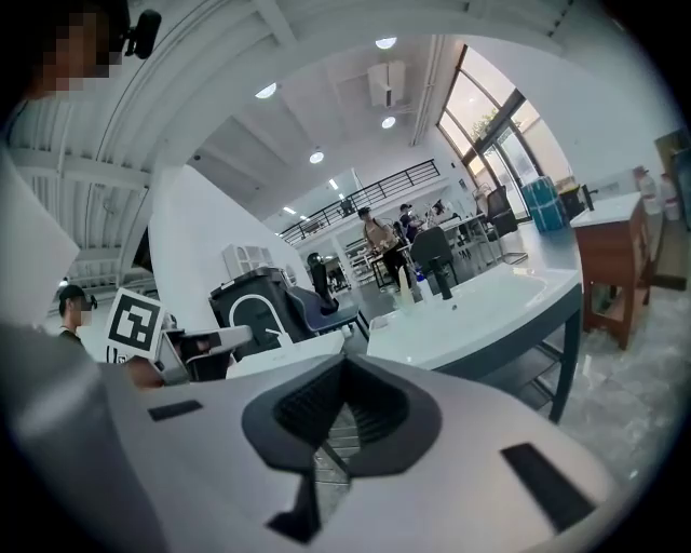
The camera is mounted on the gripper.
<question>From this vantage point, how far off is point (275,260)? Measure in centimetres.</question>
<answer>346.8 cm.</answer>
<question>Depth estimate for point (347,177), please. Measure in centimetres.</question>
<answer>569.5 cm.</answer>
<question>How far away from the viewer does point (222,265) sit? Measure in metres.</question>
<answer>2.138 m.</answer>
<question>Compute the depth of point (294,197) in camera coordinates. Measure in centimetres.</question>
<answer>593.6 cm.</answer>
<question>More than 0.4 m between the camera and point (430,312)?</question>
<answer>Yes.</answer>
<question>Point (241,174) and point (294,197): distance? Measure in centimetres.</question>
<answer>215.5 cm.</answer>
